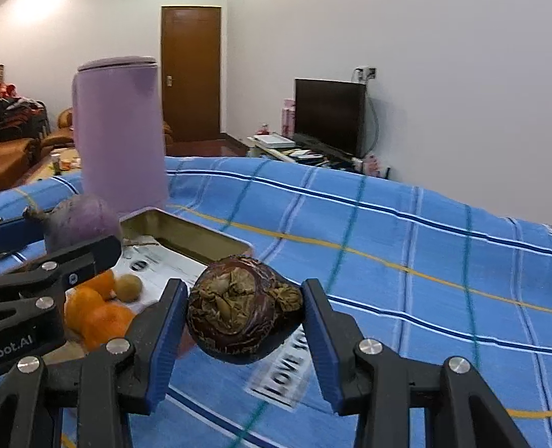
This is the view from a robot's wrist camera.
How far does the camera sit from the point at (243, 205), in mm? 425 mm
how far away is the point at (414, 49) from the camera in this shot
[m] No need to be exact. 1.34 m
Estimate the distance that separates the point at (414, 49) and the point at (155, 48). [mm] 3608 mm
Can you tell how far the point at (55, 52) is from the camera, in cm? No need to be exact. 293 cm
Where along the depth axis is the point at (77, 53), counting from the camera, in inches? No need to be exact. 122 in
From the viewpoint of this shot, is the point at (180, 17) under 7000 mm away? yes
